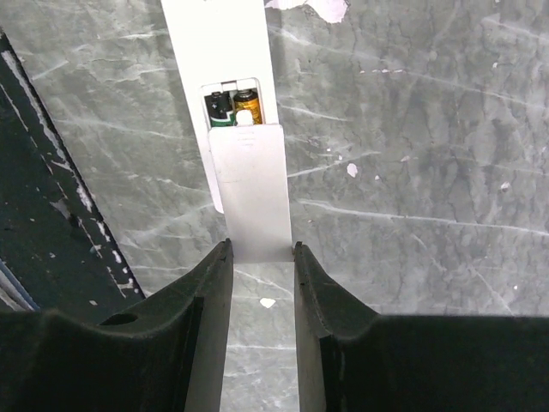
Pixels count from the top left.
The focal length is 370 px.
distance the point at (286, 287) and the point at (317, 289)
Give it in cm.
about 14.9 cm
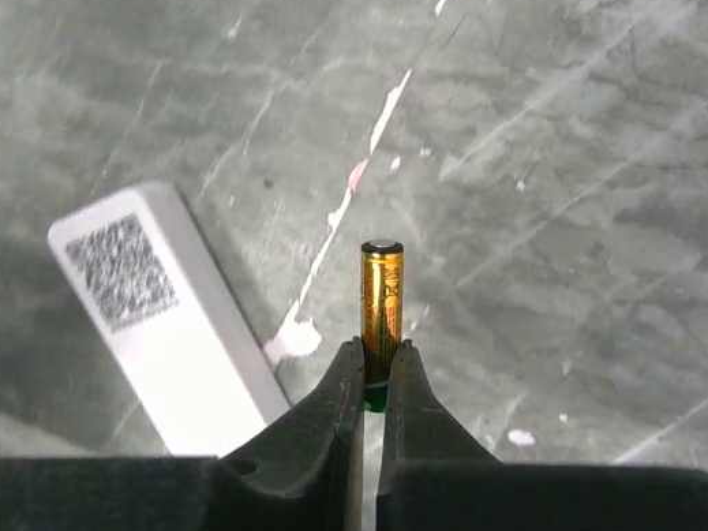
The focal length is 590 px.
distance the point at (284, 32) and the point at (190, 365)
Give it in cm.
about 10.0 cm
